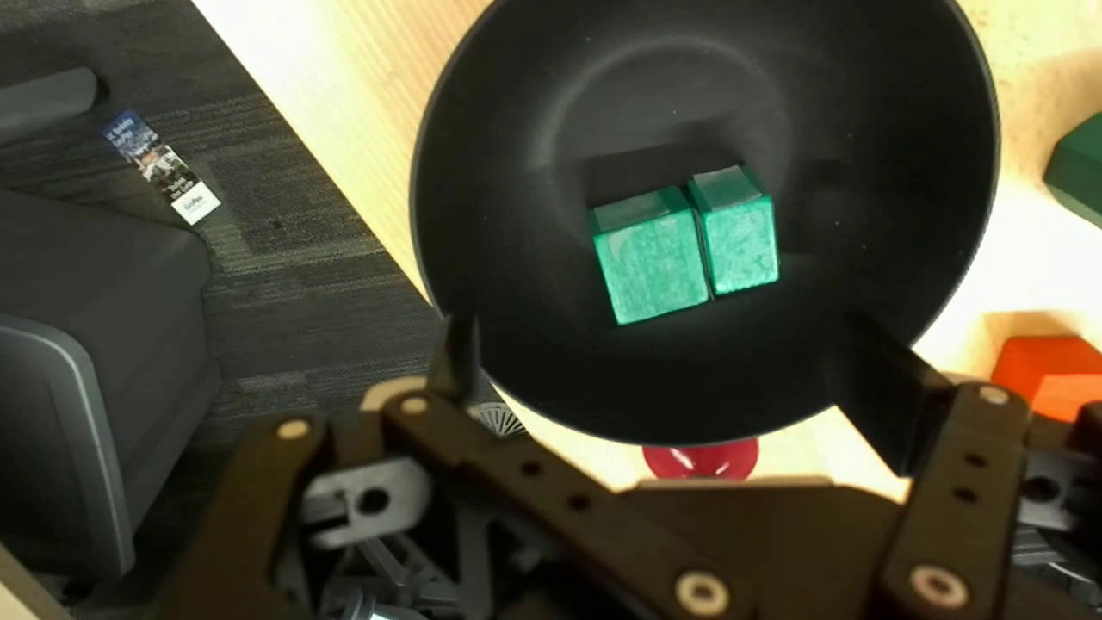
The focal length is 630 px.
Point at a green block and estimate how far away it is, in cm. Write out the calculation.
Position in the image: (644, 226)
Edges: (635, 197), (667, 312)
Span in the image = sqrt((667 - 635)^2 + (312 - 197)^2) = 119 px
Real span ≈ 4.6 cm
Distance = focal length * real span / span in the image = 630 * 4.6 / 119 = 24.4 cm
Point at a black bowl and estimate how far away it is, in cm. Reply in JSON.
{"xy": [606, 97], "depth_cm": 24.0}
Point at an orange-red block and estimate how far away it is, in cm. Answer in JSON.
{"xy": [1050, 364], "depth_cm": 26.0}
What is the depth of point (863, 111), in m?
0.212
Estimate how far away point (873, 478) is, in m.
0.317
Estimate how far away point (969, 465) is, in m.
0.090
